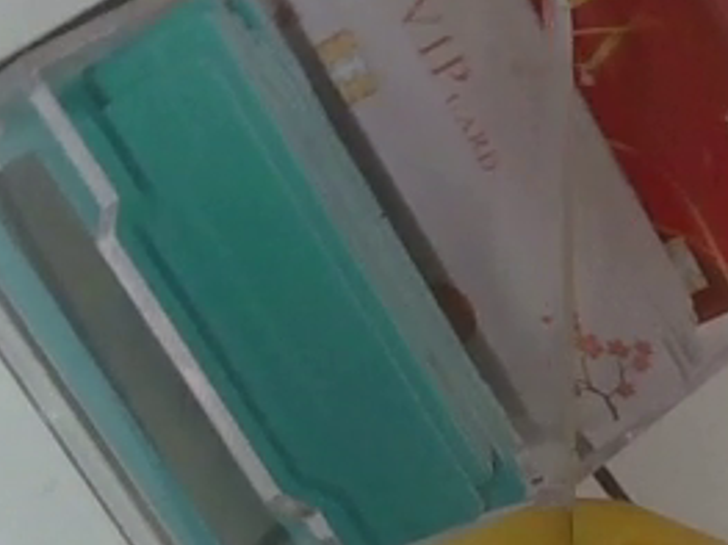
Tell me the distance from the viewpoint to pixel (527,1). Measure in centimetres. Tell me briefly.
About 16.9 centimetres.
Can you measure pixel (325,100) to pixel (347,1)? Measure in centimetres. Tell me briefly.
Best guess: 1.7 centimetres.
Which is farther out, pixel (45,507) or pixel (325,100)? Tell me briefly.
Pixel (45,507), I'd say.
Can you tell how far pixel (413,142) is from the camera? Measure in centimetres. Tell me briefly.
Close to 17.6 centimetres.
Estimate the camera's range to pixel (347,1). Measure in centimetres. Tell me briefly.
It's 17.3 centimetres away.
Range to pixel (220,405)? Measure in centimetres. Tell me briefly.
Roughly 17.8 centimetres from the viewpoint.
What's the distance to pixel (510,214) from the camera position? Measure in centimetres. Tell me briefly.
17.8 centimetres from the camera.
